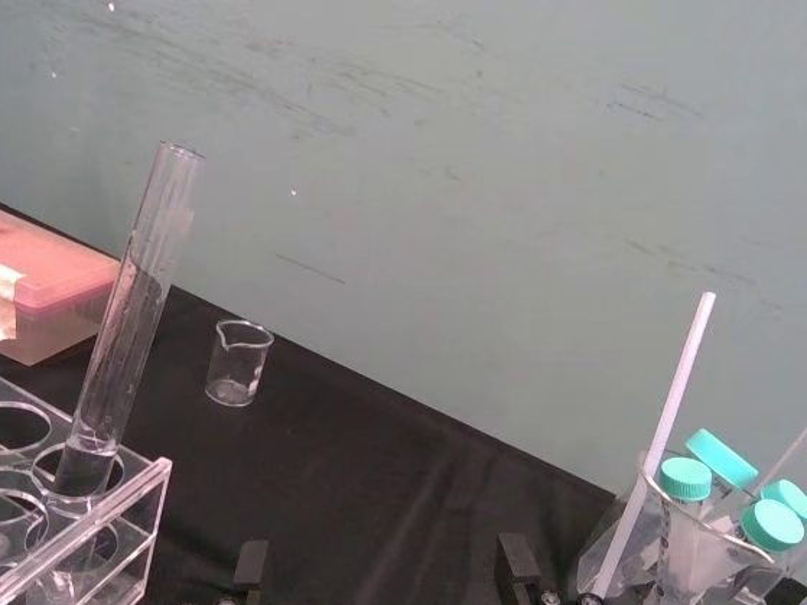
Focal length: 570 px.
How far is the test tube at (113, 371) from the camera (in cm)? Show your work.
True size ~ 12.7 cm
Edge pixels: (73, 495), (187, 149)
Apparent size = sqrt((187 - 73)**2 + (495 - 149)**2) = 364 px
Depth = focal length * true size / apparent size = 570 * 12.7 / 364 = 19.9 cm
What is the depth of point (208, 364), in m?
0.429
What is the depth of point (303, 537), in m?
0.309
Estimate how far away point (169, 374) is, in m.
0.402
